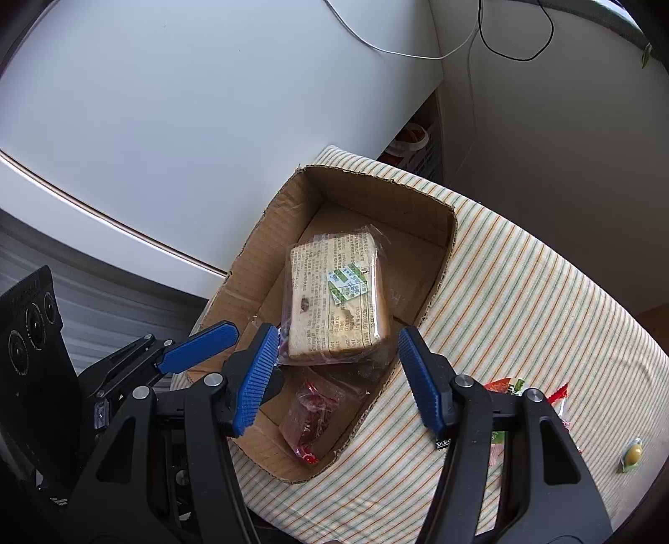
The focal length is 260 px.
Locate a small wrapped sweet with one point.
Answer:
[634,454]

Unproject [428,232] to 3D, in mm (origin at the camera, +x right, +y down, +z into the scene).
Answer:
(84, -29, 221)

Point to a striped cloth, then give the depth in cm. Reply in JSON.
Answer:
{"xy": [523, 318], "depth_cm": 17.9}

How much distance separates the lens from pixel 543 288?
17.7 centimetres

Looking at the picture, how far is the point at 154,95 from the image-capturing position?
0.147 metres

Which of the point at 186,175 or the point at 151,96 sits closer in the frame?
the point at 151,96

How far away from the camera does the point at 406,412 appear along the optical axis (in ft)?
0.631

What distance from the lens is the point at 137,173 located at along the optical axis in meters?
0.176

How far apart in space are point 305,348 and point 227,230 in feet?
0.614

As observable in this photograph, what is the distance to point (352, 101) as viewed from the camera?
0.326 meters

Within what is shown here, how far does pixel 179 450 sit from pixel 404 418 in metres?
0.185

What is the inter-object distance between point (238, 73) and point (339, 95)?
0.157 metres

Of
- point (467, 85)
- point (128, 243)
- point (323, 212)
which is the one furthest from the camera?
point (467, 85)

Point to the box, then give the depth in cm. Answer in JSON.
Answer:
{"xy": [251, 268], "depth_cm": 25.2}

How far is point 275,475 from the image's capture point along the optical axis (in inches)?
5.97

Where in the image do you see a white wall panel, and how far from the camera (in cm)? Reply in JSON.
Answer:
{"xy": [188, 126], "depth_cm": 19.2}

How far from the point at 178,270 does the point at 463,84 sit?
0.646 metres

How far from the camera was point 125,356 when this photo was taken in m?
0.123

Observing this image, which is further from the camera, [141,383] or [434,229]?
[434,229]

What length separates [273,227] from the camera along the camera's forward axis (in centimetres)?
25.5

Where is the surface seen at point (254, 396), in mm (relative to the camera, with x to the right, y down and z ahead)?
(-28, 46, 78)
